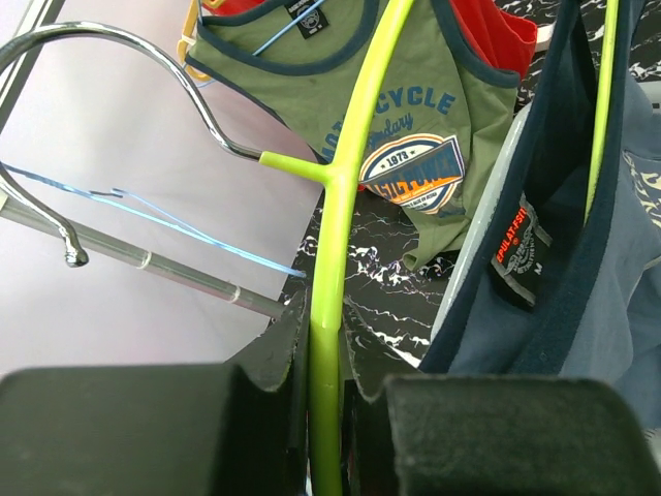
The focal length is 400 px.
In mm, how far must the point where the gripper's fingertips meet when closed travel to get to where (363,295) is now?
566

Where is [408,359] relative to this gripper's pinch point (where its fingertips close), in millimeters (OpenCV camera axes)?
(112, 136, 432)

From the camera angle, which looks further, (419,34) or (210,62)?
(210,62)

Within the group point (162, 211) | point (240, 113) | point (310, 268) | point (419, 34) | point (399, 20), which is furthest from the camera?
point (310, 268)

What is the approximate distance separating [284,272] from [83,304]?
379 millimetres

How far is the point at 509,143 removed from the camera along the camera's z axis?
48.3cm

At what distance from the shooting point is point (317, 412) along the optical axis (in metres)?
0.099

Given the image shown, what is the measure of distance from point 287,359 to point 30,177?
23.98 inches

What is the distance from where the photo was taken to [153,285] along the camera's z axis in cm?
68.3

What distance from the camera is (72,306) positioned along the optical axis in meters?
0.606

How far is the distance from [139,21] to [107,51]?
70mm

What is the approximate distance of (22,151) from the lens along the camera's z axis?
53.5 cm

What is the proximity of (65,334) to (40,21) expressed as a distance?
1.467 ft

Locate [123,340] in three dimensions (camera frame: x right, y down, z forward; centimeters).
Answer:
(-34.7, 14.7, 66.5)

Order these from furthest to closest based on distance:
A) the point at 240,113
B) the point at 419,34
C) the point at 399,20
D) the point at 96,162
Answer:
the point at 240,113 → the point at 96,162 → the point at 419,34 → the point at 399,20

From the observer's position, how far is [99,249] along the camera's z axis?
0.400 m

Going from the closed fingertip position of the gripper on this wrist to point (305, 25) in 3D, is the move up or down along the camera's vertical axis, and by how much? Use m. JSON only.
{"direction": "up", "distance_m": 0.292}

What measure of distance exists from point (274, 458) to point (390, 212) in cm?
68.7

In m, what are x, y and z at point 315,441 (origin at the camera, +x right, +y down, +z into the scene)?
(-0.004, 0.047, 0.098)

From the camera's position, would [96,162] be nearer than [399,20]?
No

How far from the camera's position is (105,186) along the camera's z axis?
0.608 m

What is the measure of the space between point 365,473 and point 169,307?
0.710 m

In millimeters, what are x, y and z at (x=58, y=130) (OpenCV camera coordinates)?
(-383, -169, 556)

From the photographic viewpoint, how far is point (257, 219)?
0.797m

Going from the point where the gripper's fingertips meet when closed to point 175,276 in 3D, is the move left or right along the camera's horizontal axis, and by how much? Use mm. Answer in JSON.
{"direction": "left", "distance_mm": 174}

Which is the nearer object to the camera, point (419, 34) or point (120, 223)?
point (419, 34)

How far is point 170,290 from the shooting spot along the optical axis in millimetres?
705
